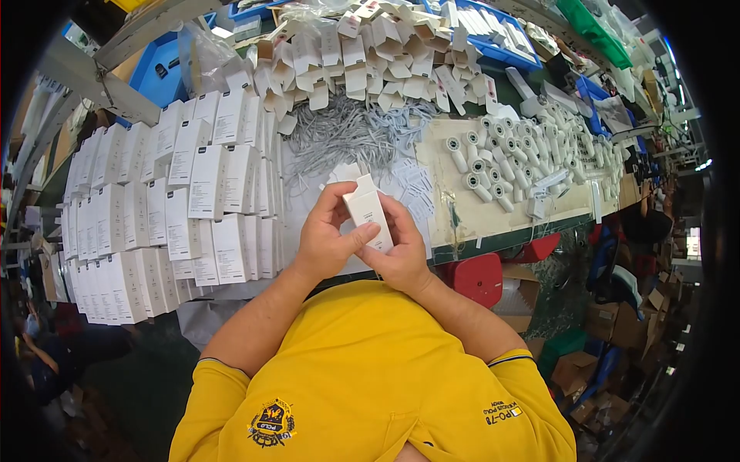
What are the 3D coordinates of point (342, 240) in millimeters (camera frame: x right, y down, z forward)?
(-19, 9, 291)

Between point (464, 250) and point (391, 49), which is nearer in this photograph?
point (391, 49)

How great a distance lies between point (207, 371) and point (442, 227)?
0.636 metres

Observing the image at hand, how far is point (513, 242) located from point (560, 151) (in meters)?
0.421

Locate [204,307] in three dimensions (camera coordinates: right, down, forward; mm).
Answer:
(-796, 387, 992)

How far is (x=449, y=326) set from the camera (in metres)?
0.324

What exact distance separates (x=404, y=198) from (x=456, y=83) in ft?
1.345

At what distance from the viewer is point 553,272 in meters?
1.483

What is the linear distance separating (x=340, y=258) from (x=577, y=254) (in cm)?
234.7

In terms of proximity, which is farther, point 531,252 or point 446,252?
point 531,252

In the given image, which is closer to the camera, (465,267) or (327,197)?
(327,197)

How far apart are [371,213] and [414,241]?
7.1cm

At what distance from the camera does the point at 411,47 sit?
0.468 metres

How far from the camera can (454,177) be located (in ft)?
2.069

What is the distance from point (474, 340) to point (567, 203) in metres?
0.839

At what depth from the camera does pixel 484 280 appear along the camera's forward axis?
0.936 m

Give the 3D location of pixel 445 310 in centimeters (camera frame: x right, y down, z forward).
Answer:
(13.3, 11.7, 32.6)

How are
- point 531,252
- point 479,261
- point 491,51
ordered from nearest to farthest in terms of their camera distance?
point 491,51 < point 479,261 < point 531,252

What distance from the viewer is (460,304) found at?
327mm

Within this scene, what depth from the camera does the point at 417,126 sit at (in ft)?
2.015

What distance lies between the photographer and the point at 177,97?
1.539 feet

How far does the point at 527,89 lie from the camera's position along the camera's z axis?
0.633m

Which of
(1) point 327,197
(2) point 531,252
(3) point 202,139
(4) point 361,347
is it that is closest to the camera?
(4) point 361,347
